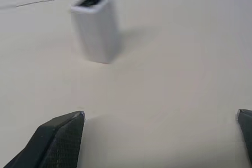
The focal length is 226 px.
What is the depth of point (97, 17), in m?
0.113
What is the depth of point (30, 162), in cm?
6.1
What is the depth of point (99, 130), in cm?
10.2
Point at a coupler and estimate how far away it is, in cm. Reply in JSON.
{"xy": [95, 26], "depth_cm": 11.6}
